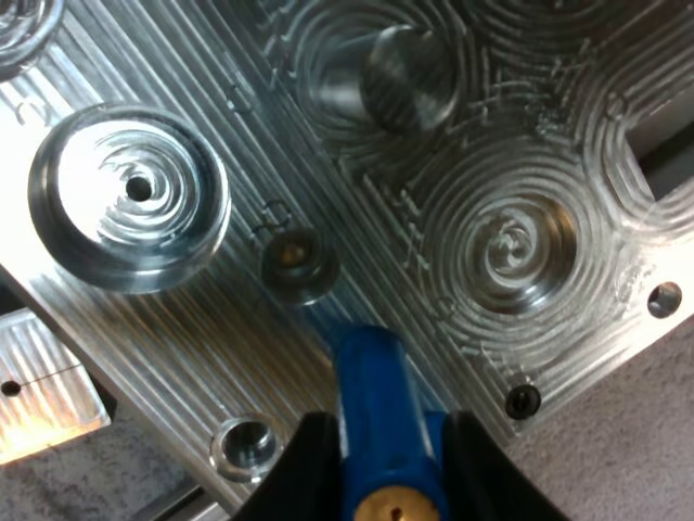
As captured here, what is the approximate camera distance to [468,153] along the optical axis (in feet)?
0.506

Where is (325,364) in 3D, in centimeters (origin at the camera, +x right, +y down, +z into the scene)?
(-0.7, 2.3, 16.2)

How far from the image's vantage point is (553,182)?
16.1cm

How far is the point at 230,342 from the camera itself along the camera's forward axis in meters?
0.155

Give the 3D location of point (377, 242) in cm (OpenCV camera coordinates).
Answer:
(0.5, -0.7, 15.5)

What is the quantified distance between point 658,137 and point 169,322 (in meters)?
0.130

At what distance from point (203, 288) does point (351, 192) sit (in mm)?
40

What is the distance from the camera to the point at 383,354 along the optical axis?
0.138 meters

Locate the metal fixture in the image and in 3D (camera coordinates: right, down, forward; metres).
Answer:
(510, 163), at (0.037, -0.026, 0.157)

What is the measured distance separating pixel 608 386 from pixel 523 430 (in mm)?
89

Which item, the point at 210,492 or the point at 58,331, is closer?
the point at 58,331

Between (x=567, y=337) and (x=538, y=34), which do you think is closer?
(x=538, y=34)

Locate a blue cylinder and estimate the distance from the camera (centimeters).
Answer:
[371, 402], 11.3 centimeters

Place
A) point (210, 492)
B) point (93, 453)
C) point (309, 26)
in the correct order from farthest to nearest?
point (93, 453) → point (210, 492) → point (309, 26)

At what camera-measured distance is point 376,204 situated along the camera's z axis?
153 mm

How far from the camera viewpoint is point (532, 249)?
0.166m

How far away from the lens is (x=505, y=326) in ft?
0.558

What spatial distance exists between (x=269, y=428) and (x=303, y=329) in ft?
0.089

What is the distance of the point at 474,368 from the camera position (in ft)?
0.563
